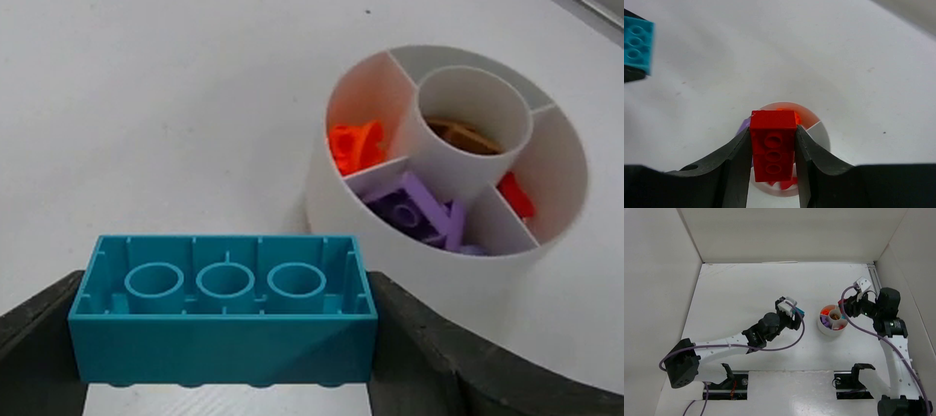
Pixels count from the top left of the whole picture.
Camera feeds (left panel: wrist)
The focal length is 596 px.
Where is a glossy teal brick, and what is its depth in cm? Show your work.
Position in the image: (222, 307)
Edges: (223, 236), (223, 383)
Size in the image = 383 − 236 = 147 px
Real size ≈ 3.5 cm
Depth = focal length × real size ÷ size in the image = 596 × 3.5 ÷ 147 = 14.2 cm
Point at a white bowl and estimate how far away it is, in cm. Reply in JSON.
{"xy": [450, 173], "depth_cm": 30.2}
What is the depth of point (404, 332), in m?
0.103
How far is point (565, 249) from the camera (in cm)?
40.6
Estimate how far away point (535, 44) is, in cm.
51.6
